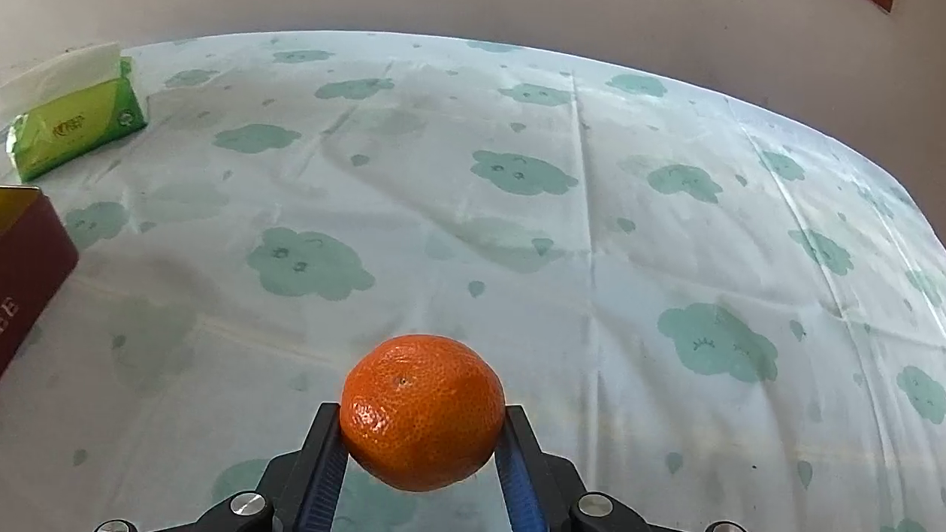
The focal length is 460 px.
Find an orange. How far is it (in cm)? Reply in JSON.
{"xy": [423, 403], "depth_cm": 9.9}
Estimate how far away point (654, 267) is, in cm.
21.7
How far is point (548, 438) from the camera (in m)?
0.16
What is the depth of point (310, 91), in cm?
35.9
